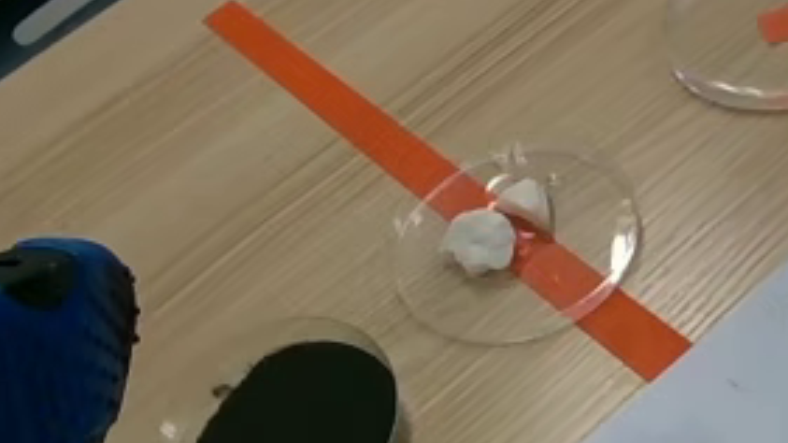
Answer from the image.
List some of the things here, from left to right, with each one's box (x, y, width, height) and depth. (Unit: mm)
1. clear petri dish: [393, 143, 249, 202], 383 mm
2. white rock: [440, 207, 76, 71], 386 mm
3. white rock: [496, 179, 56, 54], 394 mm

